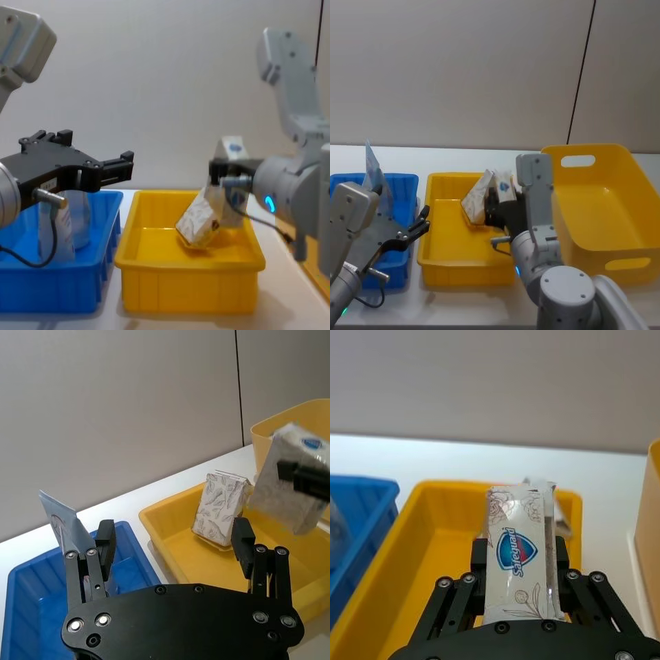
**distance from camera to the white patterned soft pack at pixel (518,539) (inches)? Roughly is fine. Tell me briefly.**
Roughly 5 inches from the viewpoint.

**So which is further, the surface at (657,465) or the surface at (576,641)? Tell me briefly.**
The surface at (657,465), by depth.

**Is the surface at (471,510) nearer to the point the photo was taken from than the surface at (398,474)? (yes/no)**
yes

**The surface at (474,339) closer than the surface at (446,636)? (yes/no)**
no

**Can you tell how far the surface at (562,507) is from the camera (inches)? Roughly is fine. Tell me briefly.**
I'd say 14 inches.

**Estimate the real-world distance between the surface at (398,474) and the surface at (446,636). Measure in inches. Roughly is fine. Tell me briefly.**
It's about 16 inches.

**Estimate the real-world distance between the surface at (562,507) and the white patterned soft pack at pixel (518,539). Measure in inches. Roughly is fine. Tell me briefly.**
Looks like 9 inches.

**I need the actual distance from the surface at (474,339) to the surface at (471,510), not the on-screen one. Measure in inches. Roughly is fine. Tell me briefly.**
That's roughly 9 inches.

